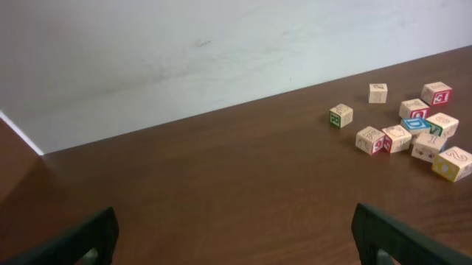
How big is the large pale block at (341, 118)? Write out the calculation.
True size ≈ 4.6 cm
Endpoints: (341, 104), (341, 127)
Size in the image = 127 - 104 = 23 px
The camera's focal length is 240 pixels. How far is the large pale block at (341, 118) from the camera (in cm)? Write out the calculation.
Depth = focal length · true size / size in the image = 240 · 4.6 / 23 = 48.0 cm
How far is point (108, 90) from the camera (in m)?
0.576
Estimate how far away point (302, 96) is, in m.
0.567
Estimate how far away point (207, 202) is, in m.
0.390
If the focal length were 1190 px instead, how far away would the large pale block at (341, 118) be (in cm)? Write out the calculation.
Depth = focal length · true size / size in the image = 1190 · 4.6 / 23 = 238.0 cm
